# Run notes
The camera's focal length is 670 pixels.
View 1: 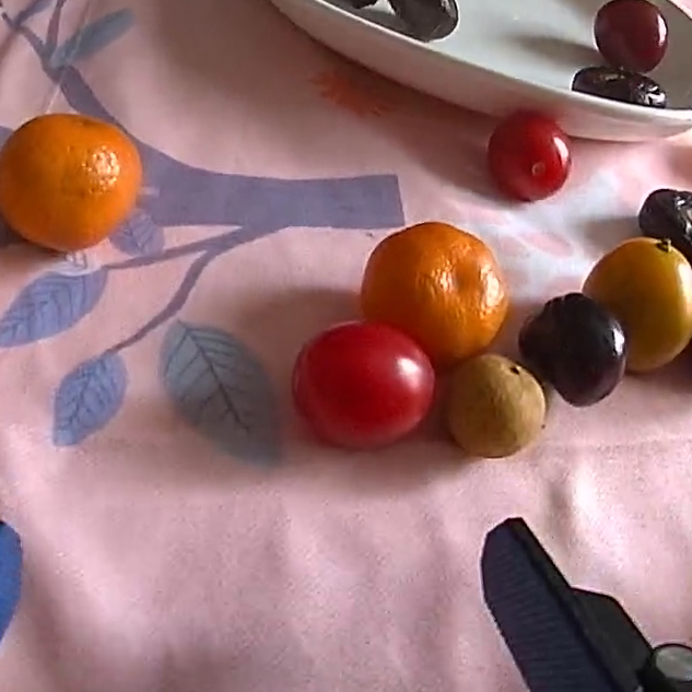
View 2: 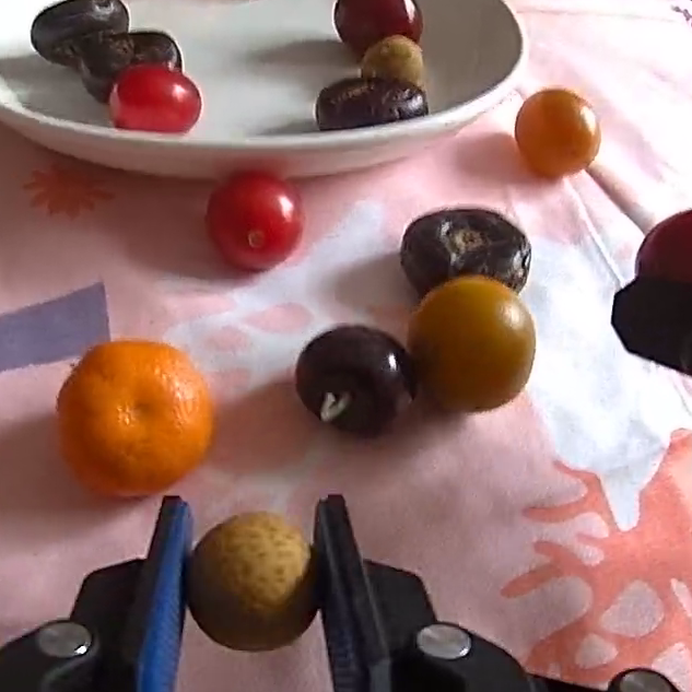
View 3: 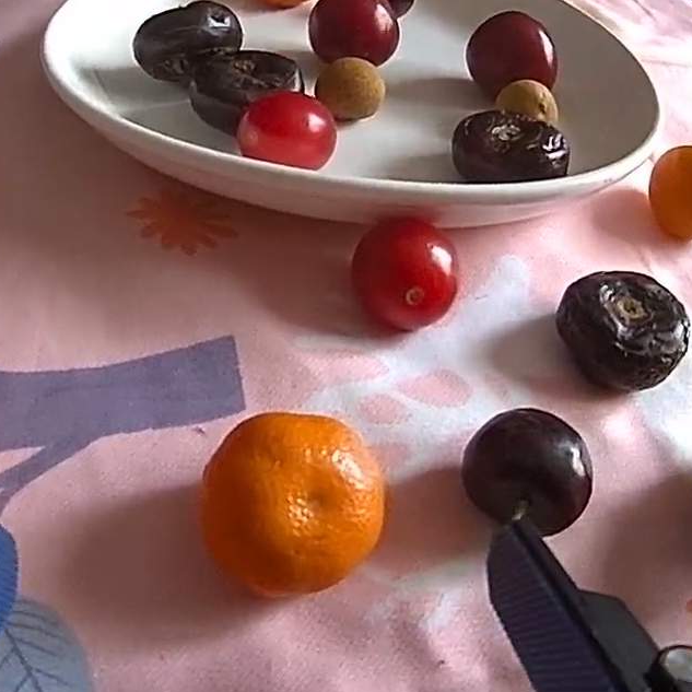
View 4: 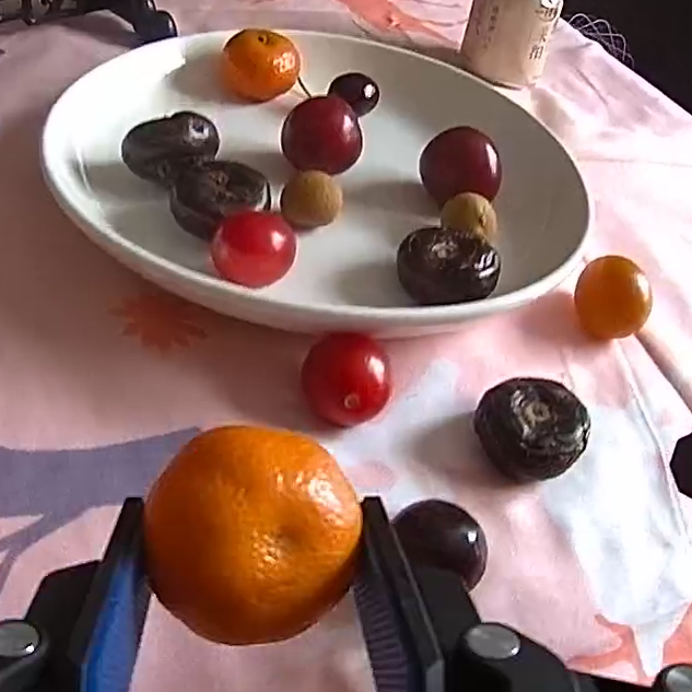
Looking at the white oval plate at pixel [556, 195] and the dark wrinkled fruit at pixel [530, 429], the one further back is the white oval plate.
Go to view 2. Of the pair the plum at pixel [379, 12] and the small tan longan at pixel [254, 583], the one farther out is the plum.
